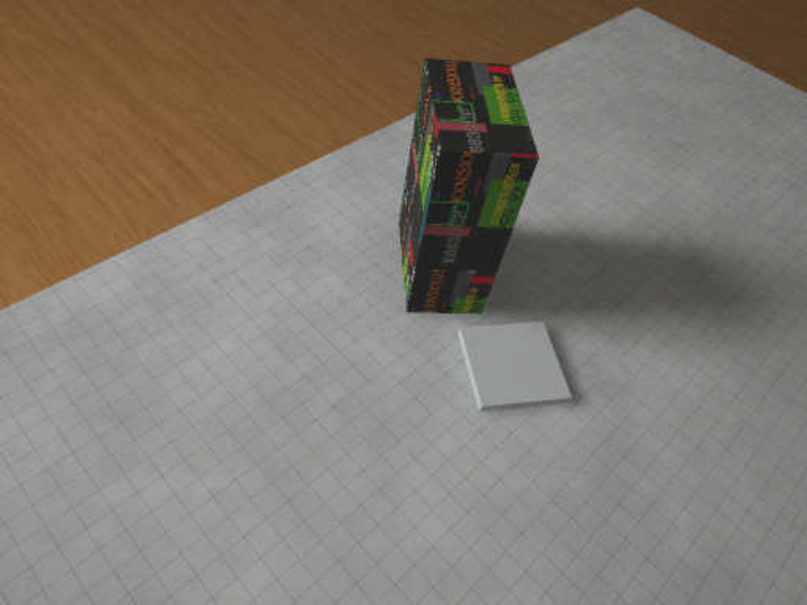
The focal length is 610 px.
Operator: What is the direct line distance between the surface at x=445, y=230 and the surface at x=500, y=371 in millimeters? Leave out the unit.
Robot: 108
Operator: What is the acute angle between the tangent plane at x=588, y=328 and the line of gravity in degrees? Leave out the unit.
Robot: 90
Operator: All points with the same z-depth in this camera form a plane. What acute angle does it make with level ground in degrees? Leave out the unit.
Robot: 39
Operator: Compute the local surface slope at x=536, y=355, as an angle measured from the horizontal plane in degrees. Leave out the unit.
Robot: 0
